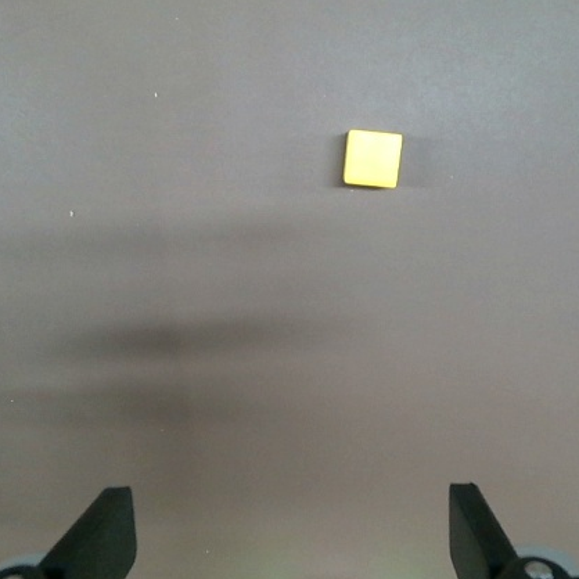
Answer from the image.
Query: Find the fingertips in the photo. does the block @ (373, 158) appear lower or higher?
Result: higher
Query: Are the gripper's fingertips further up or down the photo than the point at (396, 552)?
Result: up
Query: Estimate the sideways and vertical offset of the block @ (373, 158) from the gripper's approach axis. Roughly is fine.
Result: 2 inches to the right / 6 inches up
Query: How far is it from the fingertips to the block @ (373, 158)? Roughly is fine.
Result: 16 inches
